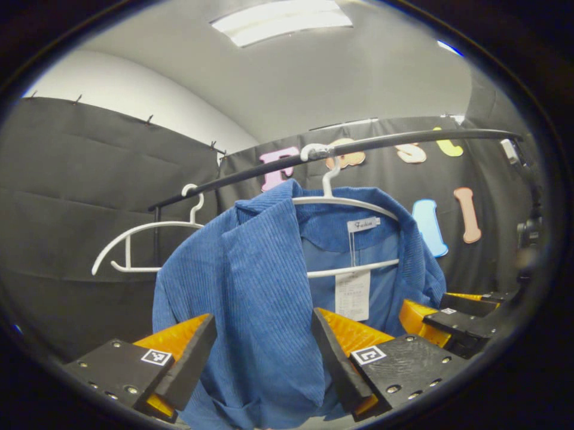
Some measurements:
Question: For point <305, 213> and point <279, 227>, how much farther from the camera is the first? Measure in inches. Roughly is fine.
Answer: 3

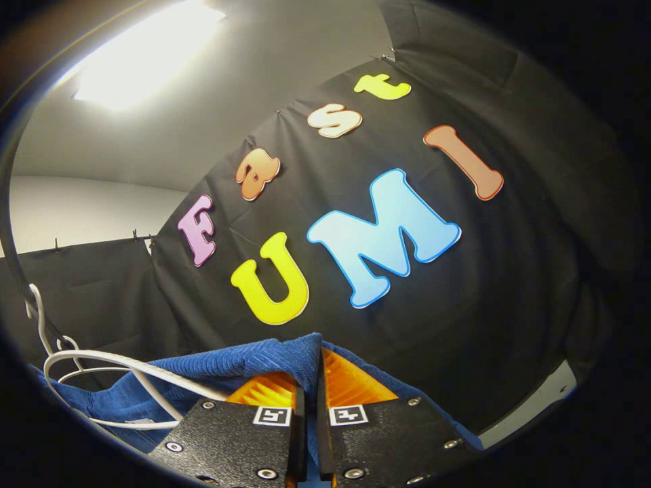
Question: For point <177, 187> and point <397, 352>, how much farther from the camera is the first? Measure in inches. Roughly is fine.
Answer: 65

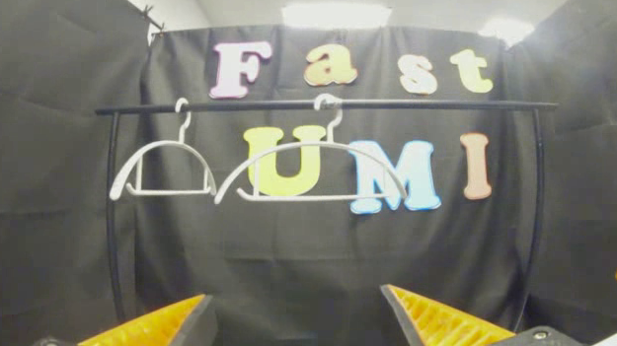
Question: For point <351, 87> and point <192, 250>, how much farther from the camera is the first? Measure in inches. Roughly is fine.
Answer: 8

